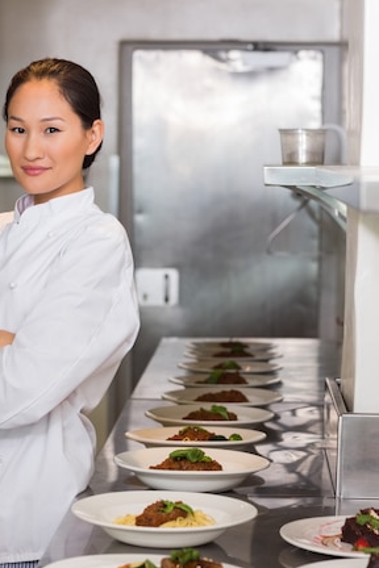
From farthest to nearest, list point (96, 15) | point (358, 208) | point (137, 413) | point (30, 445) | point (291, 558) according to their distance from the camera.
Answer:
1. point (96, 15)
2. point (137, 413)
3. point (30, 445)
4. point (291, 558)
5. point (358, 208)

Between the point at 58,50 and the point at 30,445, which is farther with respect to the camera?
the point at 58,50

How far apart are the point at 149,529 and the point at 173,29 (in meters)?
4.75

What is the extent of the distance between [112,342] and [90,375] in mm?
90

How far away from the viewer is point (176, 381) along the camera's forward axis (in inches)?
150

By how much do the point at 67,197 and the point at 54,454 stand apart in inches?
20.5

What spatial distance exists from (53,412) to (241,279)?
411 cm

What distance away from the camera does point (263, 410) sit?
325 centimetres

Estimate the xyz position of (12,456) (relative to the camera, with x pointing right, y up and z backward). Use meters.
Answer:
(-0.35, -0.34, -2.40)

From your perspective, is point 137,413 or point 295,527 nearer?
point 295,527

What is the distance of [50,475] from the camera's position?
240 centimetres

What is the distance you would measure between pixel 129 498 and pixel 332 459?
0.53 meters

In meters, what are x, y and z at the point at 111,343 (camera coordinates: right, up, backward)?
(-0.15, -0.12, -2.36)

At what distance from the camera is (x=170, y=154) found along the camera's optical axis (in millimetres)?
6460

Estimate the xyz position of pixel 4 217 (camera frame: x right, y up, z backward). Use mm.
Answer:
(-420, 151, -2755)

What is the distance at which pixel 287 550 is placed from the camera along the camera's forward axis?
2092 mm

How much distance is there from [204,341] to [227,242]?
1.60 metres

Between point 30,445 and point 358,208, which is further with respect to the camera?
point 30,445

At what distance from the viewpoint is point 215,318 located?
654cm

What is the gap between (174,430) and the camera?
9.69 ft

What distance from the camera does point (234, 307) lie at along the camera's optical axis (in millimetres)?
6503

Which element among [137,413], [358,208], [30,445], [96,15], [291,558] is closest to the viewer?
[358,208]

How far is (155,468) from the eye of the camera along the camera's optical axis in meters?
2.47
